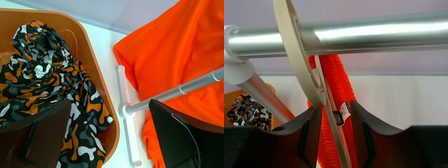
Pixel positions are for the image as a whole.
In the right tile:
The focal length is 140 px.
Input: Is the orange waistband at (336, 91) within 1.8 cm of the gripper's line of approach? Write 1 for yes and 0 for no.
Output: 0
